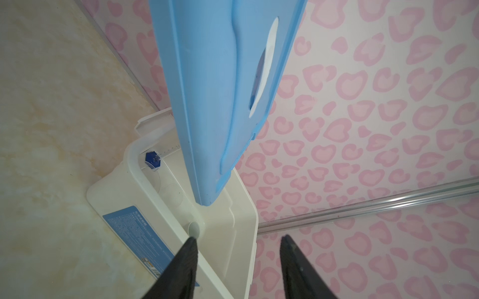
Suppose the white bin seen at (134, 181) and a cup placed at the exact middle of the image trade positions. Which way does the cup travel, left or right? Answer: left
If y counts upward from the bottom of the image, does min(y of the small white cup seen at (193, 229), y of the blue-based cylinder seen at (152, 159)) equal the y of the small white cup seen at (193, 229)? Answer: yes
